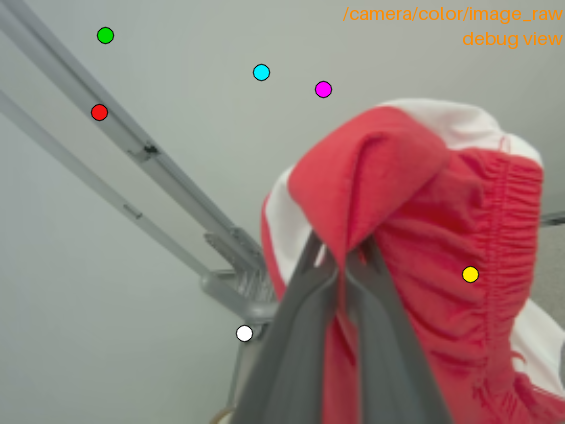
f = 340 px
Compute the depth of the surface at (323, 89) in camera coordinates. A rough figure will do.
52 centimeters
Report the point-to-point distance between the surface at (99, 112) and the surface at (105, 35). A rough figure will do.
14 centimeters
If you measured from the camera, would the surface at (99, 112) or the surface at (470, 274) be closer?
the surface at (470, 274)
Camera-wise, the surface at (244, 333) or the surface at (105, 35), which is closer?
the surface at (105, 35)
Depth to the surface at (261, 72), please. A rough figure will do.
52 centimeters
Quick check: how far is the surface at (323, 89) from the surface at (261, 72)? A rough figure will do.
10 centimeters
